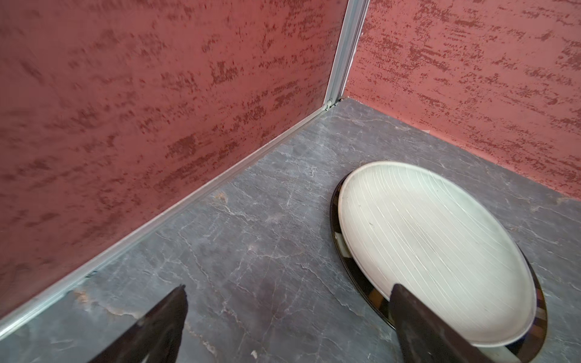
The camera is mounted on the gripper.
The spot at pixel (363, 334) is at a depth of 18.6 cm.
Of the pair the spot at pixel (344, 138) and the spot at pixel (395, 261), the one farther out is the spot at pixel (344, 138).
Of the spot at pixel (239, 29) and the spot at pixel (430, 268), the one nearer the lens is the spot at pixel (430, 268).
The camera sees the spot at pixel (149, 240) at a depth of 21.9 cm.
The distance from the camera to the spot at pixel (405, 228) is 24.4 cm.
As the crow flies, the spot at pixel (395, 261) to the spot at pixel (405, 228) is 4.7 cm.
